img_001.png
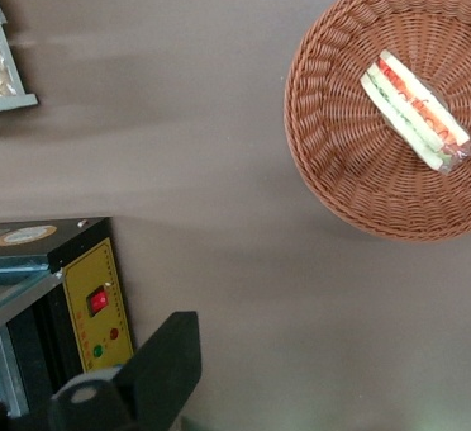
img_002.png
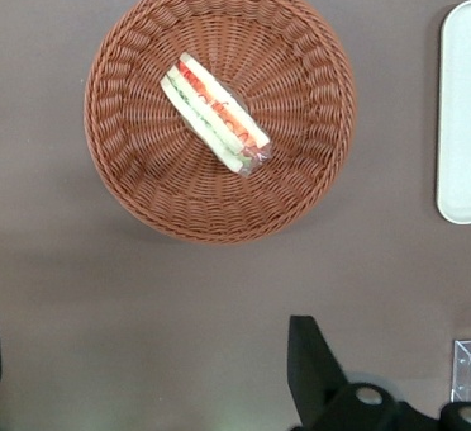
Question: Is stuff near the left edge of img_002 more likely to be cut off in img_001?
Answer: No

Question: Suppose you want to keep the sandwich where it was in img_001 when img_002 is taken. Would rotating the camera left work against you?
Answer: No

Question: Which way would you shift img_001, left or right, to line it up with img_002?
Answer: Left

